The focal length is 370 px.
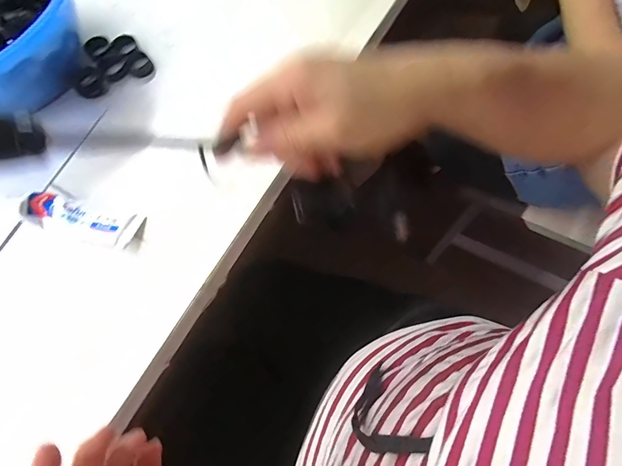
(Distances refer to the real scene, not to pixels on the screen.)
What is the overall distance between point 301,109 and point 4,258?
0.316m

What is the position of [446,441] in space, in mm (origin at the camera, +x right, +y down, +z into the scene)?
(89, 136, 243)

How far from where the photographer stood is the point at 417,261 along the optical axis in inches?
42.96

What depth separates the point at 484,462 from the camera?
224 mm

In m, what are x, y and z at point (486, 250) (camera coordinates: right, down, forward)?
(0.412, 0.040, 0.874)

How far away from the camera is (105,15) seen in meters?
0.434

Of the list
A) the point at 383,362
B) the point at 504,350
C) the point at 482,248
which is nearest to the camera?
the point at 504,350

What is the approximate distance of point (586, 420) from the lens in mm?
203

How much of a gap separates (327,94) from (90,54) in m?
0.356

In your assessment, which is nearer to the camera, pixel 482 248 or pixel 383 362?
pixel 383 362

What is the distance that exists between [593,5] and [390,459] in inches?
21.00

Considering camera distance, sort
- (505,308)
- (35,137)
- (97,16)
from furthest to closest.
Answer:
(505,308) > (97,16) > (35,137)

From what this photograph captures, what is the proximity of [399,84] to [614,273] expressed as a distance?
0.173 m

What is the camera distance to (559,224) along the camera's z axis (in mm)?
626

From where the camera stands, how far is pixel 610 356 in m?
0.208

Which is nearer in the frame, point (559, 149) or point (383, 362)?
point (559, 149)

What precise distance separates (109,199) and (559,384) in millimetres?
377

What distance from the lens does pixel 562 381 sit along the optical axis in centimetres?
21.9

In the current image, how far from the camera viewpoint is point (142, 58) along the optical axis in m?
0.406

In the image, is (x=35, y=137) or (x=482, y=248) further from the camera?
(x=482, y=248)

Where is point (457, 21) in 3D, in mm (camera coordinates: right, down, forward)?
(304, -440, 770)

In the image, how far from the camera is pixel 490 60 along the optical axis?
21.5cm

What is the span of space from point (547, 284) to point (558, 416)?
0.733m
